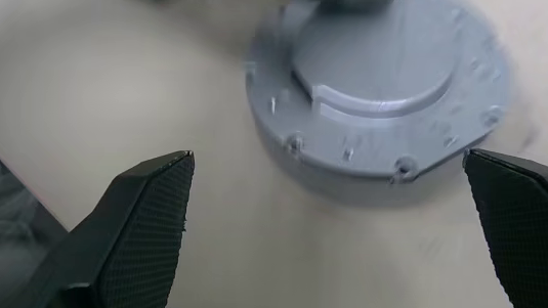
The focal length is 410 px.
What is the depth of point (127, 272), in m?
0.062
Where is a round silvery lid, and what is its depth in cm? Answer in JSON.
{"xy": [380, 93], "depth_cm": 13.5}
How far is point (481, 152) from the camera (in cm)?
9.6
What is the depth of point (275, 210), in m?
0.148
